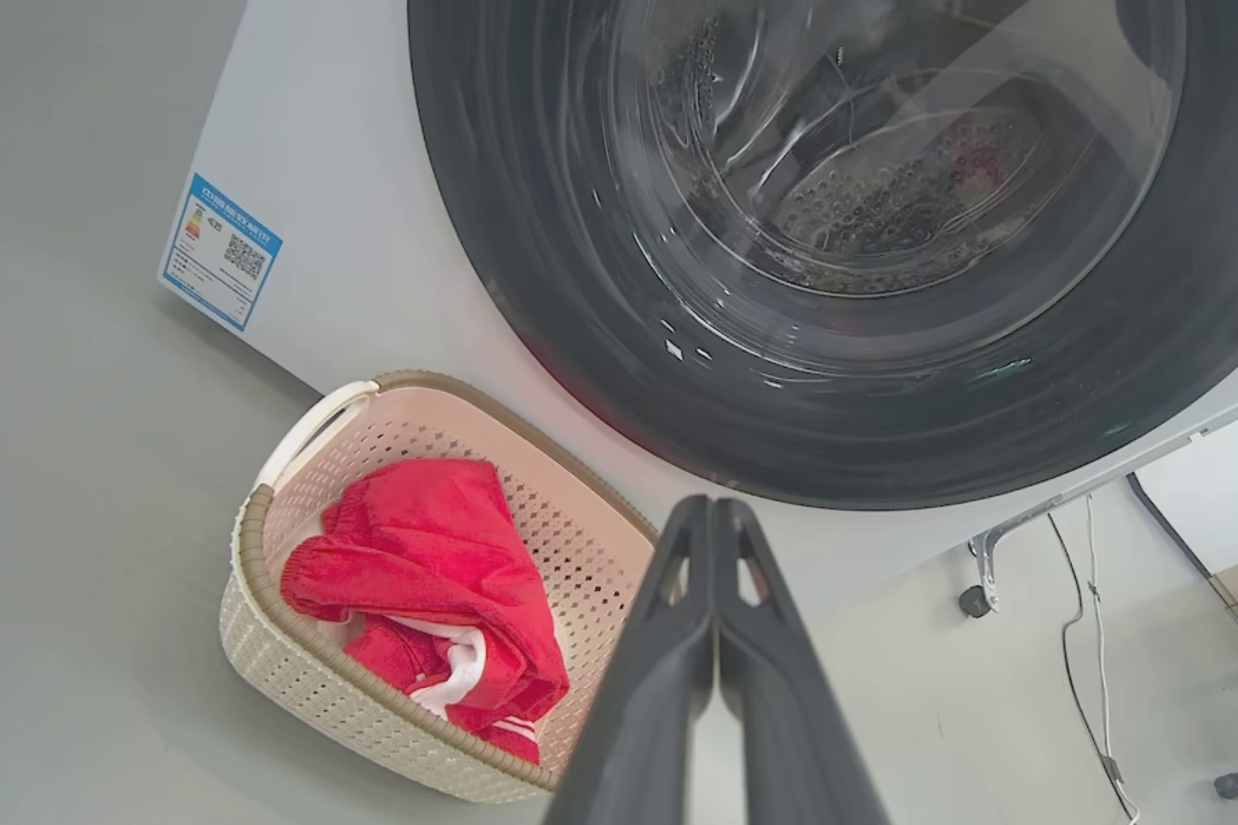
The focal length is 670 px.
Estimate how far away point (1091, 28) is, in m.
0.321
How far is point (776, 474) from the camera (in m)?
0.429
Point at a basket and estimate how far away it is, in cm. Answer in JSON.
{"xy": [403, 415], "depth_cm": 45.7}
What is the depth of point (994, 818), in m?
0.899
